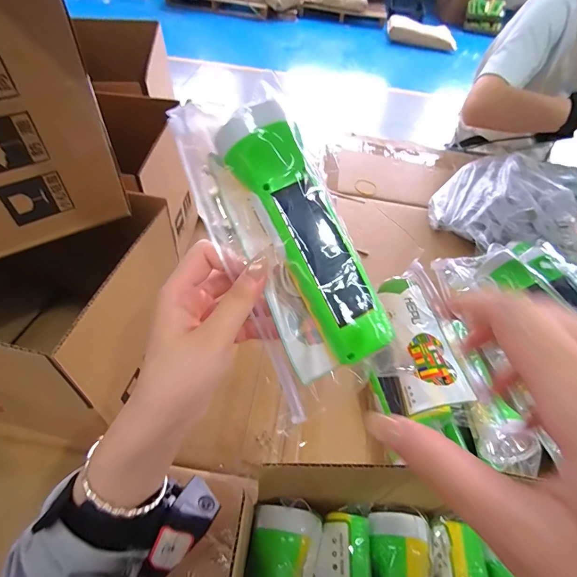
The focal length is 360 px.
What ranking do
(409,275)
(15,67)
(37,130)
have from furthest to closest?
(409,275) → (37,130) → (15,67)

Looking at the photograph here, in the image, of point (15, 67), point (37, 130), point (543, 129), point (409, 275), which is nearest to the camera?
point (15, 67)

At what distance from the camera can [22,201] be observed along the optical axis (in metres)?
0.259

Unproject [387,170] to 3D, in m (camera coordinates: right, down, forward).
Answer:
(0.226, -0.269, 0.811)

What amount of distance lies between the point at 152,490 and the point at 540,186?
0.691 meters

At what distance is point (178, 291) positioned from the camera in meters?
0.228

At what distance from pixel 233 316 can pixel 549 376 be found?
163 mm

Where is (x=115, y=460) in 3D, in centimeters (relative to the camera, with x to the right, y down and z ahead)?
(-10.5, 10.5, 22.0)

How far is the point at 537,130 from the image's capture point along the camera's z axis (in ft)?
2.360

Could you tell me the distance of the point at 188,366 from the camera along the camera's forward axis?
0.704 ft

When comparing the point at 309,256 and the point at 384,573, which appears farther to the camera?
the point at 384,573

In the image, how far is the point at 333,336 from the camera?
224mm

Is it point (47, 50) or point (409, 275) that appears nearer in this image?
point (47, 50)

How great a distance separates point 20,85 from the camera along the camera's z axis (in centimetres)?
21.5

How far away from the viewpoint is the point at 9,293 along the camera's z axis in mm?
479

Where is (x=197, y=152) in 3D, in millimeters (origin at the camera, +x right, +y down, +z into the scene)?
(-60, -90, 234)

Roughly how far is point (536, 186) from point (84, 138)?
0.658 m

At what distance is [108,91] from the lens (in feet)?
1.552

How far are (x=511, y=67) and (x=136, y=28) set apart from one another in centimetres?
74.5

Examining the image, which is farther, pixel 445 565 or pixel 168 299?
pixel 445 565

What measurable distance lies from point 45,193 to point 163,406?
0.602ft

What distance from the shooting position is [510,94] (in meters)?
0.685

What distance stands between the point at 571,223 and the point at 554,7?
0.460 m
